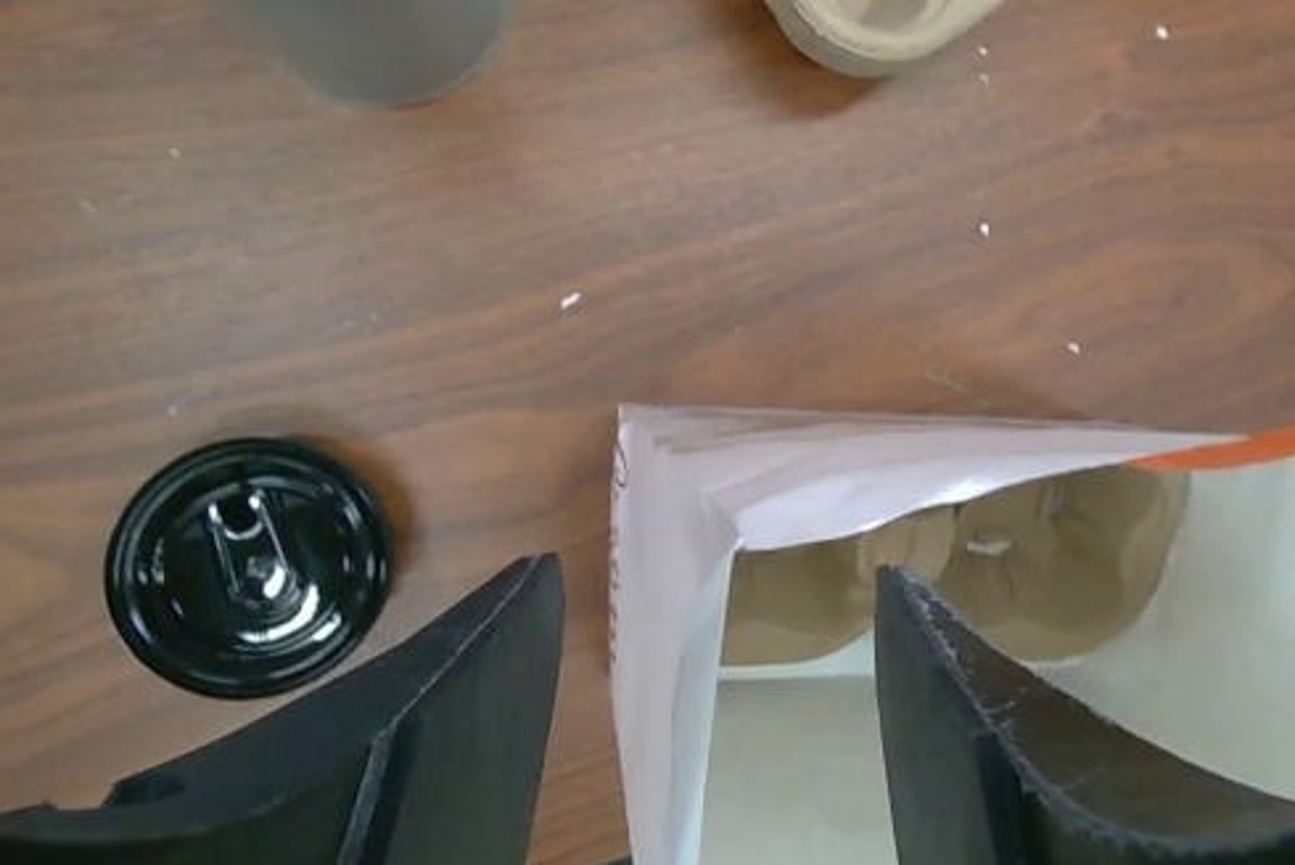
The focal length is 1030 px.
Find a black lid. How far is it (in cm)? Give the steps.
Location: (247, 567)
Opposite edges: (248, 440), (248, 697)
Size in the image = 697 - 440 = 257 px
Real size ~ 8.8 cm
Depth = focal length * real size / size in the image = 1030 * 8.8 / 257 = 35.3 cm
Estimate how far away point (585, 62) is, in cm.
39.6
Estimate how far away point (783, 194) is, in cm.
41.5
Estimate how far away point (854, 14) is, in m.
0.39
